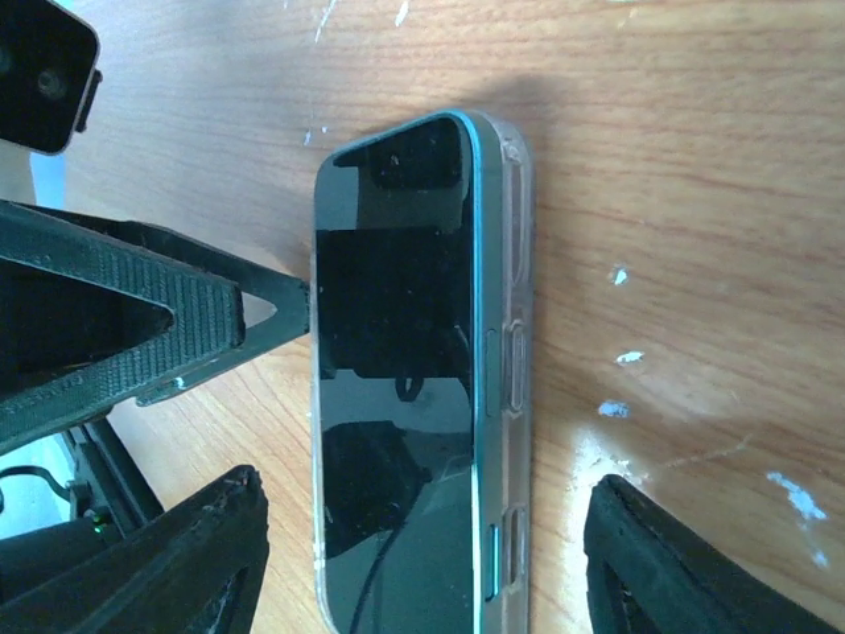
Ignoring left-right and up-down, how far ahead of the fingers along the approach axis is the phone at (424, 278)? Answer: 0.035 meters
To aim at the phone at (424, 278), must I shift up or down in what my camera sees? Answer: up
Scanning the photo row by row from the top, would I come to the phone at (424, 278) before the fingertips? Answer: yes
